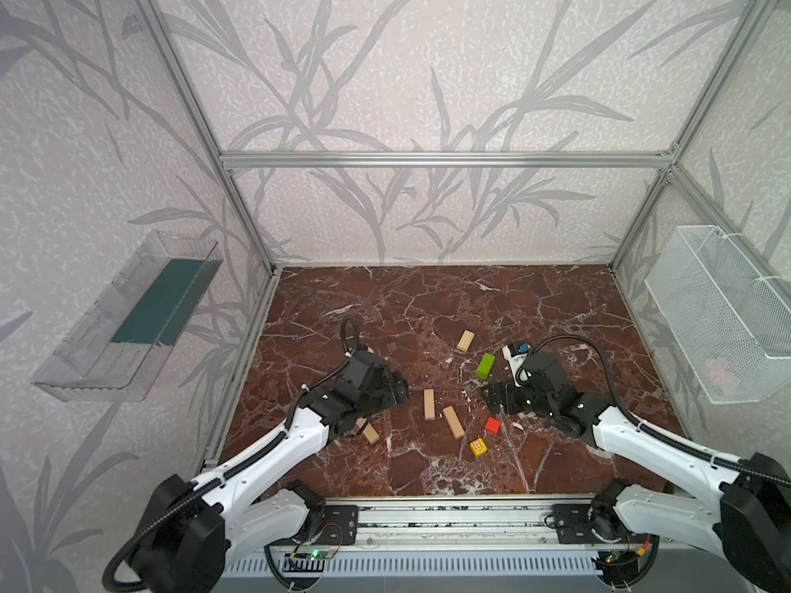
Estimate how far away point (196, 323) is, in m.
0.911
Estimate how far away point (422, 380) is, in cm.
96.9
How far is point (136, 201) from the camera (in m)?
0.720
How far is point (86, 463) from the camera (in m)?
0.616
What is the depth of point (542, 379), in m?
0.658
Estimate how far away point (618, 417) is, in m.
0.569
